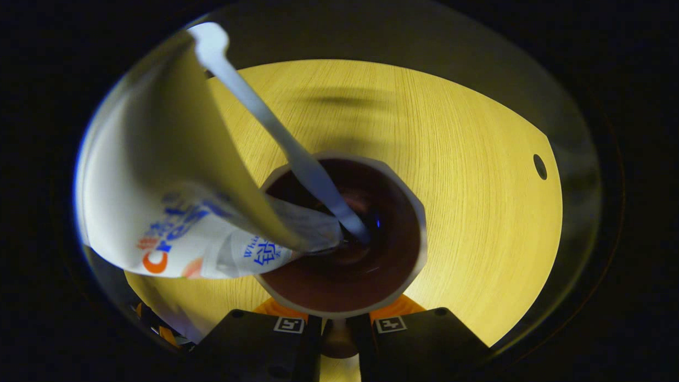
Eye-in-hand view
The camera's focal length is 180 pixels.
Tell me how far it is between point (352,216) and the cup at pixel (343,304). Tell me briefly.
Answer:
About 2.1 inches, straight-line.
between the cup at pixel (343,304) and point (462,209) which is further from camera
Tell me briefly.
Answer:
It would be point (462,209).
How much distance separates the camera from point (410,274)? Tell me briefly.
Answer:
2.3 inches, roughly.
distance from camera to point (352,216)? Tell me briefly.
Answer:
It's 3.8 inches away.
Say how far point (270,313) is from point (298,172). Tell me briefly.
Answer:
Somewhere around 3.2 inches.
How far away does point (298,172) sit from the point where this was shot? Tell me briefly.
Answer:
Close to 2.8 inches.
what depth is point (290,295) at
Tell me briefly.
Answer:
I'd estimate 2.6 inches.
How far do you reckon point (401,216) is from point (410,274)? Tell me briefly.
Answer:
About 1.2 inches apart.
